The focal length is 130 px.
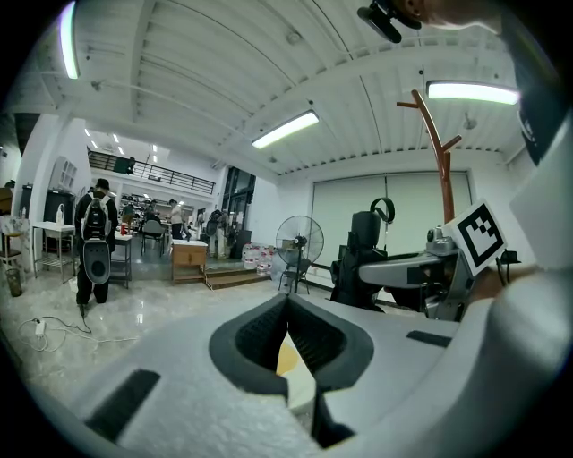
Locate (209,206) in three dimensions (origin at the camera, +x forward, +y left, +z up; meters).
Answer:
(5.204, 3.248, 0.870)

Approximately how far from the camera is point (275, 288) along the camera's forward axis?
8.592 feet

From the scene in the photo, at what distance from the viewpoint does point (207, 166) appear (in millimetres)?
4984

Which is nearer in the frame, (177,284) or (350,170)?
(177,284)

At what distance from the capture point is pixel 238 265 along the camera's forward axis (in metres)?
3.147

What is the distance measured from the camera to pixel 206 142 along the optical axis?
8.061 feet

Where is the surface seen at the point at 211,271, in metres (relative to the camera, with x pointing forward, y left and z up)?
(2.433, 1.491, -0.892)

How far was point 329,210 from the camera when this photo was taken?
10.597ft

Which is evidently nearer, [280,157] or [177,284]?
[177,284]

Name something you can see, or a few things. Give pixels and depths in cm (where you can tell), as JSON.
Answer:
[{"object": "wooden coat stand", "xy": [438, 153]}, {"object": "black umbrella", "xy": [366, 235]}, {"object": "fan", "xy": [300, 241], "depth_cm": 203.6}]

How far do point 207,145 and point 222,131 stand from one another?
581mm

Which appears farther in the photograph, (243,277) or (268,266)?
(268,266)

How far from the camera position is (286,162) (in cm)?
331.6

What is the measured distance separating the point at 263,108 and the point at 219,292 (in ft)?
9.906

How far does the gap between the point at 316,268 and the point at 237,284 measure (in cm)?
175.8

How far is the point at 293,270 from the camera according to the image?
2.645 metres

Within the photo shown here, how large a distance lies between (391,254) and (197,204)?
648.7 centimetres

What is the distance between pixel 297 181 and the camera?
3.756 metres
